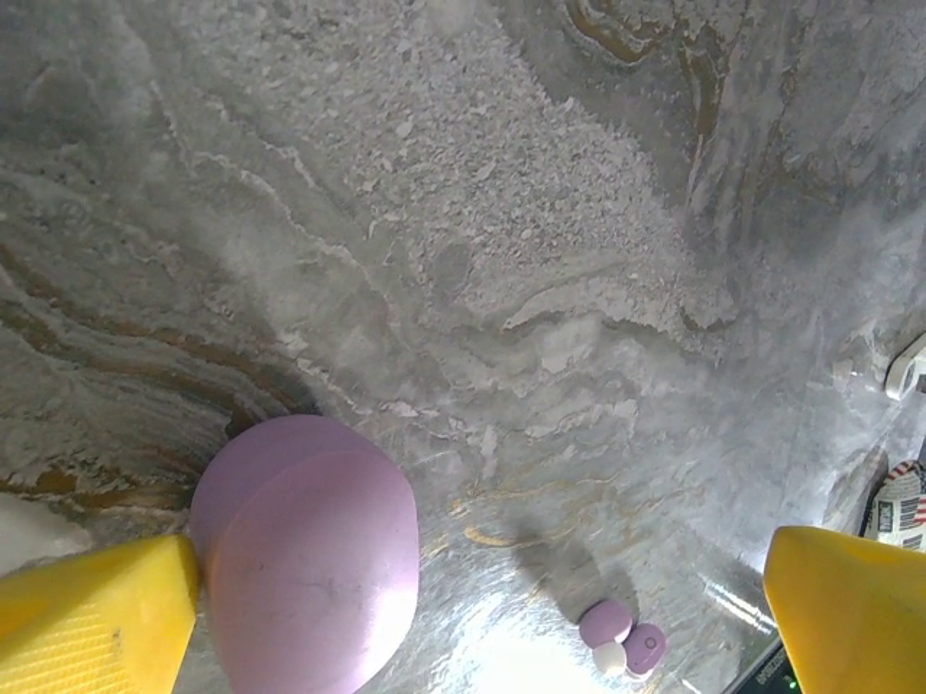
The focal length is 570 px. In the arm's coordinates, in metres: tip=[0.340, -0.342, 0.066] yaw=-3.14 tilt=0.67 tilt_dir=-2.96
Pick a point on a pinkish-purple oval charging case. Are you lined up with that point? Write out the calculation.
Pinkish-purple oval charging case: pixel (304, 521)
Where the gripper would land if it went straight down: (406, 498)
Error right in the image ≈ -0.021 m
Error up in the image ≈ 0.004 m
Image right, in the arm's axes = (cos(yaw), sin(yaw)) = (cos(-3.14), sin(-3.14)) = (-1.000, -0.002)
Image up, in the arm's axes = (-sin(yaw), cos(yaw)) = (0.002, -1.000)
Move = error right × image right + error up × image up = -0.021 × (-1.000, -0.002) + 0.004 × (0.002, -1.000) = (0.021, -0.004) m
New position = tip + move = (0.340, -0.342) + (0.021, -0.004) = (0.361, -0.346) m
Length of the move = √(0.021² + (-0.004)²) = 0.021 m
Lined up (within 0.02 m)? 0.021 ≥ 0.02, so no
